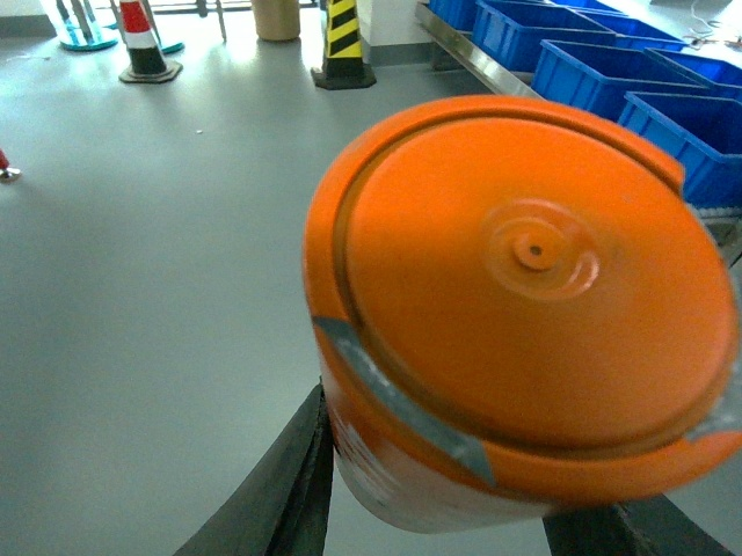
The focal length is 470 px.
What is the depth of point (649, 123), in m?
1.24
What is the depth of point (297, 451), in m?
0.08
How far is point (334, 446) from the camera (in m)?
0.09
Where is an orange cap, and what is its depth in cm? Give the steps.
Pixel: (516, 260)
Edge pixels: (467, 431), (588, 115)
Apparent size = √((588 - 467)² + (431 - 115)²) = 338 px
Physical size ≈ 5.3 cm
Distance from the camera = focal length × physical size / apparent size = 470 × 5.3 / 338 = 7.4 cm
